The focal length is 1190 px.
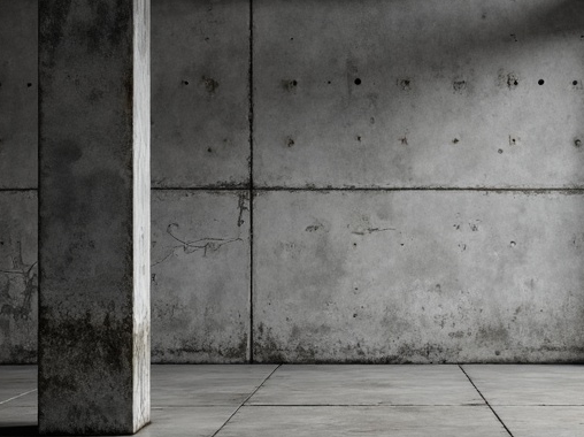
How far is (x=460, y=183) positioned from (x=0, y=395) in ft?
18.4

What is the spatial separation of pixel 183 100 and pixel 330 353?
3331 millimetres

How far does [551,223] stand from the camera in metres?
13.5

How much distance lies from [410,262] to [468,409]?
4.11 meters

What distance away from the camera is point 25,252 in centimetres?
1384

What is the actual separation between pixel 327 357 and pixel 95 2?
21.6 feet

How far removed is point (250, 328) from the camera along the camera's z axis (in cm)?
1372

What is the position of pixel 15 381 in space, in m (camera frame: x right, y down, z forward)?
(-2.69, 1.57, 12.04)

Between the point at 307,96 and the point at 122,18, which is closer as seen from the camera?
the point at 122,18

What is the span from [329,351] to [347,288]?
739 mm

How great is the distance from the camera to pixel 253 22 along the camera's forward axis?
13.7 meters

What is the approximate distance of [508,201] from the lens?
1355 centimetres

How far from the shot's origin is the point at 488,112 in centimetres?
1356

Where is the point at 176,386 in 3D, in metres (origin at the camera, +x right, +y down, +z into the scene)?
(-1.07, 1.56, 11.39)

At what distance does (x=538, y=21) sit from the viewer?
13.5 meters

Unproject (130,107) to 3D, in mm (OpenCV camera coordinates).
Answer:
(-1090, -754, 8126)

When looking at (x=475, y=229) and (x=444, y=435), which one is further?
(x=475, y=229)

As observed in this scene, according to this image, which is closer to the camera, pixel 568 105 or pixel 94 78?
pixel 94 78

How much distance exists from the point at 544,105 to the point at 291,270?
11.4ft

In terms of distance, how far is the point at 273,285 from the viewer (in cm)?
1371

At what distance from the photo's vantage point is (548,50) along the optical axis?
44.3ft
